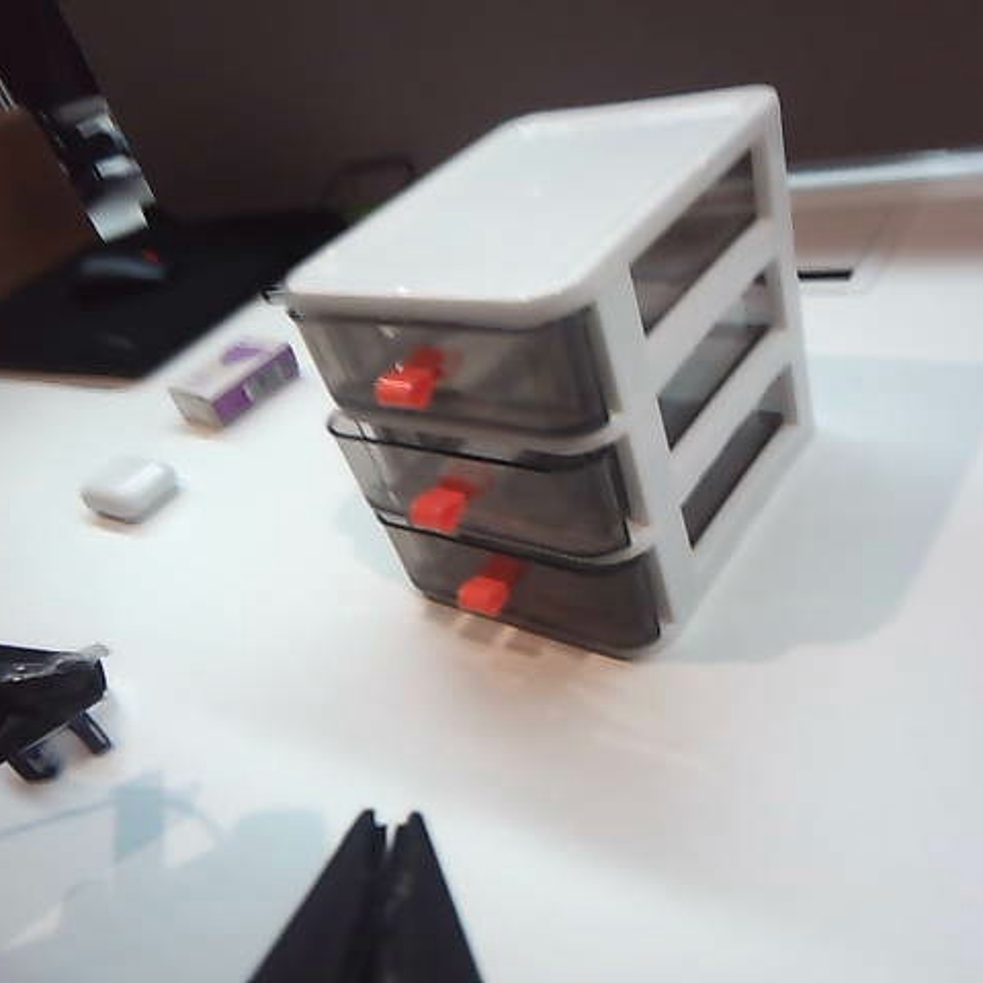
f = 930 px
Is the drawer at column 553, row 502 still farther away than 10 centimeters along the line the tool tip is pointing? Answer: yes
how much do we shift the wrist sideways to center the fingers on the drawer at column 553, row 502 Answer: right by 3.0 centimeters
